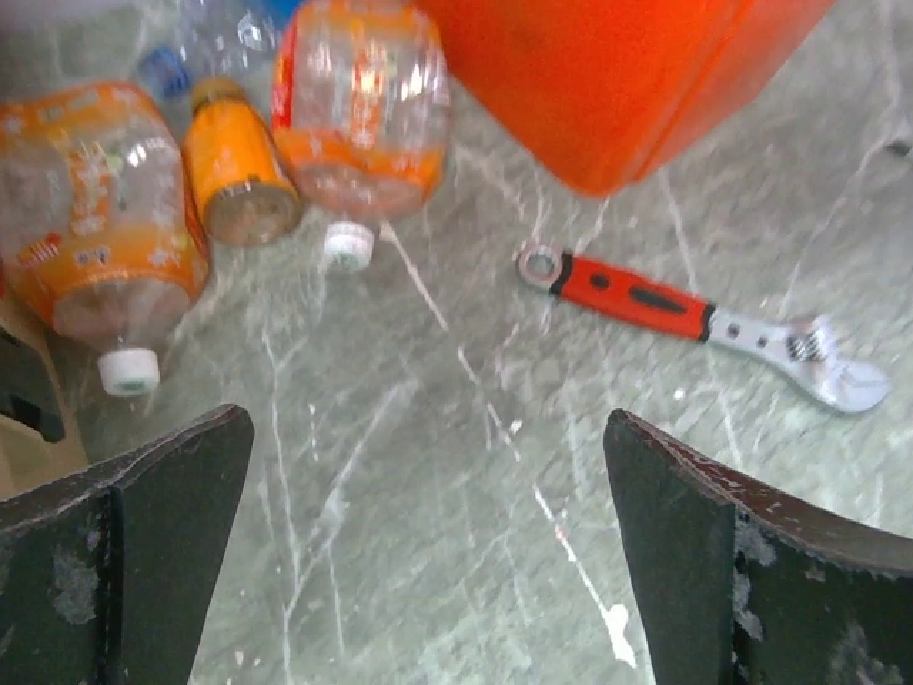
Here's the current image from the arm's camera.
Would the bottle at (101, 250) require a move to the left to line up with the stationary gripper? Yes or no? No
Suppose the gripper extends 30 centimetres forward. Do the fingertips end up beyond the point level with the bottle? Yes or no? Yes
